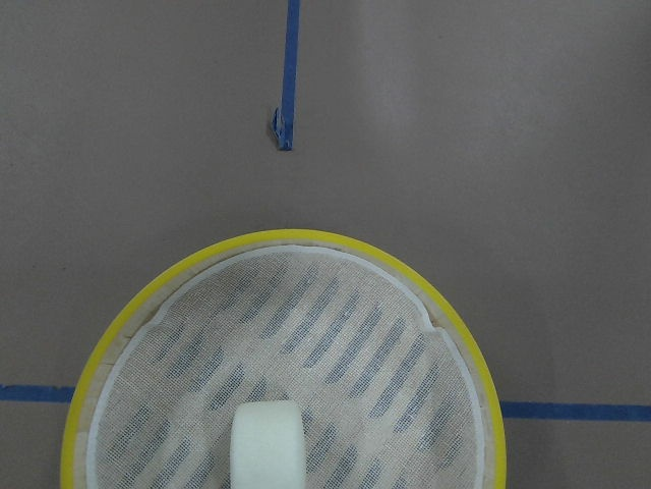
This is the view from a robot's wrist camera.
Question: how far away is the spot at pixel x=252, y=68 from the spot at pixel x=53, y=367
Measure in inches. Digits only.
Answer: 10

Question: Which is the far one, the spot at pixel x=252, y=68 or the spot at pixel x=109, y=280?
Answer: spot at pixel x=252, y=68

Question: What's the distance to the spot at pixel x=582, y=130 from the camera position? Measure in inches. Digits only.
Answer: 15

Question: From the spot at pixel x=567, y=188, how far is the spot at pixel x=58, y=278? Measure in inches. Digits only.
Answer: 15

Question: What's the depth to the spot at pixel x=53, y=367? Measure in inches. Digits only.
Answer: 12

Question: need distance the spot at pixel x=582, y=130 to the spot at pixel x=516, y=224
Measure in inches. Digits only.
Answer: 4

Question: Could you estimate how far the spot at pixel x=516, y=224 is from the camera? Measure in inches. Digits only.
Answer: 14

